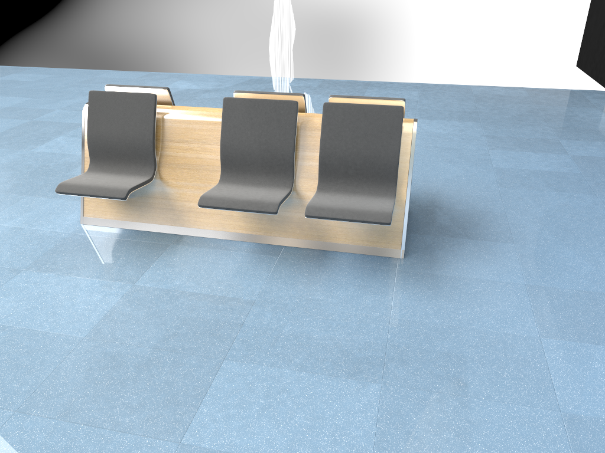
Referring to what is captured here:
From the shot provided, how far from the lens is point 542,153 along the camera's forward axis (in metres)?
5.07

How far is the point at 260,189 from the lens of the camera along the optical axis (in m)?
3.31

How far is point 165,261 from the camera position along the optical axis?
327cm

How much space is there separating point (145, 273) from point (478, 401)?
1.98m

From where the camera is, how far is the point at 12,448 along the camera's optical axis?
2.02 m

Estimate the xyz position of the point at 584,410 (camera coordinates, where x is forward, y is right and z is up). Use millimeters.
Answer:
(2180, 1174, -766)

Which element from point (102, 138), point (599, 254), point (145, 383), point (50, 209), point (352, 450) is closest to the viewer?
point (352, 450)

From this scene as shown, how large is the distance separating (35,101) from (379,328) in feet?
20.7

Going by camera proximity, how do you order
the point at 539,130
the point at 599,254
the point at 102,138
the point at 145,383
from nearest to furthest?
1. the point at 145,383
2. the point at 599,254
3. the point at 102,138
4. the point at 539,130

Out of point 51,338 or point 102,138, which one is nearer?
point 51,338

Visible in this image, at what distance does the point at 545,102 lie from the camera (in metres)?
6.83

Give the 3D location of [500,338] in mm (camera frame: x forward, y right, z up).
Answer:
(2592, 978, -557)

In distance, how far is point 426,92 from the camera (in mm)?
7372

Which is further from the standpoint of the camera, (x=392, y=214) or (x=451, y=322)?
(x=392, y=214)

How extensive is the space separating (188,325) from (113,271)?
2.52ft

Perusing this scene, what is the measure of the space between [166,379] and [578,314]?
6.96 ft

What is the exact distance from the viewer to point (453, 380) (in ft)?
7.66

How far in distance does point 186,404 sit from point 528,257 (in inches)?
89.2

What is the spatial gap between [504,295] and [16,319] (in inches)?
104

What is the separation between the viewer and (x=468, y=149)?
517cm

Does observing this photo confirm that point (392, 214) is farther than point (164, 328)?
Yes

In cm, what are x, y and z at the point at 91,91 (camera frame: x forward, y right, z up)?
(355, -143, 91)

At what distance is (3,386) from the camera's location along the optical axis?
7.60 feet
